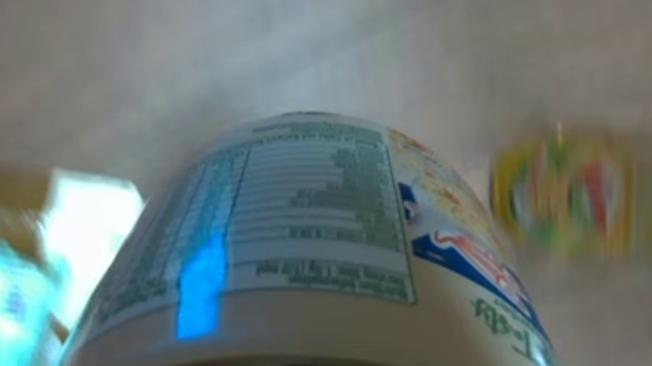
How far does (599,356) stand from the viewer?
1.119 feet

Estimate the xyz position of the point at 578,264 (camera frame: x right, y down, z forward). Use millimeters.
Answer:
(148, 48, 337)

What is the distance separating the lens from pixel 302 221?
2.68 inches

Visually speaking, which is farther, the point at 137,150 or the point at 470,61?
the point at 470,61

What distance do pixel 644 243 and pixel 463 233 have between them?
320 mm

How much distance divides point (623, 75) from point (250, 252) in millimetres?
333

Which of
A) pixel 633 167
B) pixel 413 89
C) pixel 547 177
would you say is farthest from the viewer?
pixel 633 167

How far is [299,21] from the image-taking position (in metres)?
0.306

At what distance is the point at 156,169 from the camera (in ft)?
0.978

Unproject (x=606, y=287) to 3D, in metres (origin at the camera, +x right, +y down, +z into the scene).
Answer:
(0.165, 0.062, 0.340)

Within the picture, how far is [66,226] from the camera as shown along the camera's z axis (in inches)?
11.20

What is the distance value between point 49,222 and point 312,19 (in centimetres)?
17.5

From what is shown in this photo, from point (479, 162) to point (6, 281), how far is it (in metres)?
0.255

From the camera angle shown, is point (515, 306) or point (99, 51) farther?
point (99, 51)

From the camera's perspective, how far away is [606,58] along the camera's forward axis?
33.3 centimetres

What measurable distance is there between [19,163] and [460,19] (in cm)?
25.1

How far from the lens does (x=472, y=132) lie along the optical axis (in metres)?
0.323

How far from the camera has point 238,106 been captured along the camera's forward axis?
0.304 m

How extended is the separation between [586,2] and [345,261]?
1.066 feet

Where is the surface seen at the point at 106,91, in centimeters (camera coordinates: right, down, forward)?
(-11.6, -4.9, 29.3)

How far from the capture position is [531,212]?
0.929 feet

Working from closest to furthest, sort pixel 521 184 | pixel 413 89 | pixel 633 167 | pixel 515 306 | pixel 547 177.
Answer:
1. pixel 515 306
2. pixel 547 177
3. pixel 521 184
4. pixel 413 89
5. pixel 633 167

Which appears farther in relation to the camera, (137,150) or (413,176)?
(137,150)
